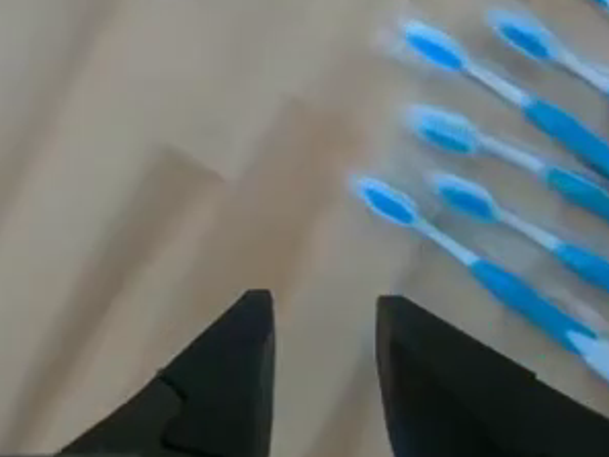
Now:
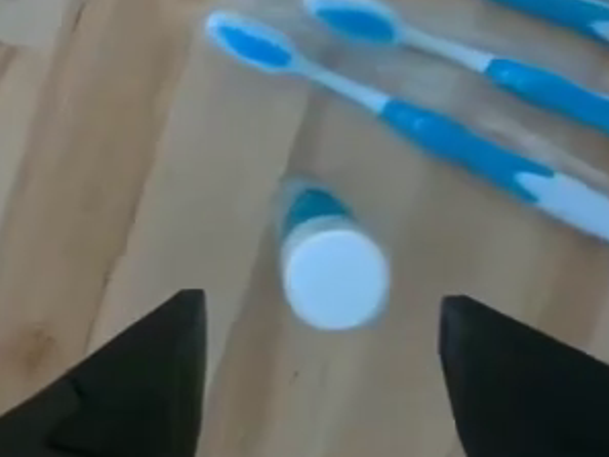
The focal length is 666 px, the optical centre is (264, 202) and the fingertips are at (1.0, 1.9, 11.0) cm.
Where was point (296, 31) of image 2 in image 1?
[420, 199]
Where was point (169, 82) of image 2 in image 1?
[318, 218]
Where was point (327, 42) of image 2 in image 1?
[441, 210]
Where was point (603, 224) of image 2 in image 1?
out of view
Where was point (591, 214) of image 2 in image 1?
out of view
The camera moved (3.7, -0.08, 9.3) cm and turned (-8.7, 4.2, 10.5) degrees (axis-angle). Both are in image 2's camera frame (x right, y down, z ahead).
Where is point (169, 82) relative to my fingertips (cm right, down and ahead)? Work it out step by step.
Same point in image 1: (318, 218)
Lens distortion: small
Without the rotation = (318, 218) rotated by (8.7, -4.2, -10.5) degrees = (262, 111)
Shift in x = 262 − 169 = 93 px
Pixels from centre = 262 − 264 = -2 px
Depth = (focal length × move right − pixels from centre × move ahead) ÷ shift = (666 × 3.7 − (-2) × 9.3) ÷ 93 = (2464.2 − (-18.6)) ÷ 93 = 2482.8 ÷ 93 = 26.7 cm
Right of the camera = (x − centre x) × depth ÷ focal length = (169 − 264) × 26.7 ÷ 666 = -3.8 cm
Down from the camera = (y − centre y) × depth ÷ focal length = (82 − 202) × 26.7 ÷ 666 = -4.8 cm
From the fingertips = (right, down, depth) − fingertips = (-3.8, -4.8, 26.7) − (1.0, 1.9, 11.0) = (-4.8, -6.7, 15.7) cm
Between the fingers? no
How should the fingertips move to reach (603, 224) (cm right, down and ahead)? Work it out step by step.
Same point in image 1: out of view, so can't triangulate
Depth ≈ 27.9 cm
Right of the camera = (x − centre x) × depth ÷ focal length = (603 − 264) × 27.9 ÷ 666 = 14.2 cm
Down from the camera = (y − centre y) × depth ÷ focal length = (224 − 202) × 27.9 ÷ 666 = 0.9 cm
From the fingertips = (right, down, depth) − fingertips = (14.2, 0.9, 27.9) − (1.0, 1.9, 11.0) = (13.2, -1.0, 16.9) cm
Between the fingers? no
